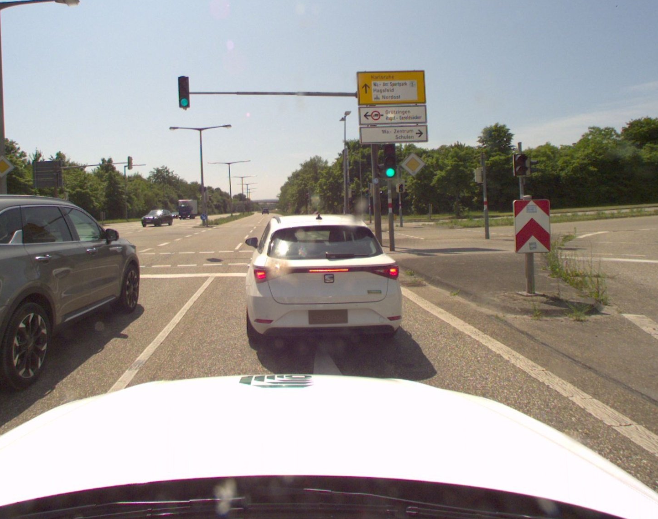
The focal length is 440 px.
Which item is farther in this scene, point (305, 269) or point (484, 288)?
point (484, 288)

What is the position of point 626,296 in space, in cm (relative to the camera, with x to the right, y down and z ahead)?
(435, 50, 740)

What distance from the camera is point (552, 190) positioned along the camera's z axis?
195 feet

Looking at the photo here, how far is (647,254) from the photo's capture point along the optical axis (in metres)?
13.5

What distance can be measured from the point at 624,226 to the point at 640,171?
139 ft

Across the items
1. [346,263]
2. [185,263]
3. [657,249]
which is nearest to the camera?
[346,263]

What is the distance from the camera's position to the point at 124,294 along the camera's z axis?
20.1ft

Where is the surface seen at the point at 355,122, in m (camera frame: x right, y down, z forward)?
(0.89, -5.05, 16.27)

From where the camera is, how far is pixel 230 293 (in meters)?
8.03

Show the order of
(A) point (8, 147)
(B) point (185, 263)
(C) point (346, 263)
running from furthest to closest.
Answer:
(A) point (8, 147)
(B) point (185, 263)
(C) point (346, 263)

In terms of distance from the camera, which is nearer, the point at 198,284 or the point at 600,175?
the point at 198,284

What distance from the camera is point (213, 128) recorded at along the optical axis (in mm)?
38134

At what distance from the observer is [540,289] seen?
7134mm

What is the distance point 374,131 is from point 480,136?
46.2 m

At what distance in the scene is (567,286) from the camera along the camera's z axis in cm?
777

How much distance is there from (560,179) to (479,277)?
57.4 metres

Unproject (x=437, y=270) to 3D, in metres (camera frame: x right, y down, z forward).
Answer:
(2.16, 0.19, 9.72)

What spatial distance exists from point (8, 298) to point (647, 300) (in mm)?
8102

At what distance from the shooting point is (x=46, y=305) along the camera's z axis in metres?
3.86

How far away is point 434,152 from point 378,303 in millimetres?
64990

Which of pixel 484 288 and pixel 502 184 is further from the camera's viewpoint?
pixel 502 184

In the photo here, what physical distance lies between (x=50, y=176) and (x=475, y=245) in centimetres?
3726

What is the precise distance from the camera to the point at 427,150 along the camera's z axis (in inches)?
2616
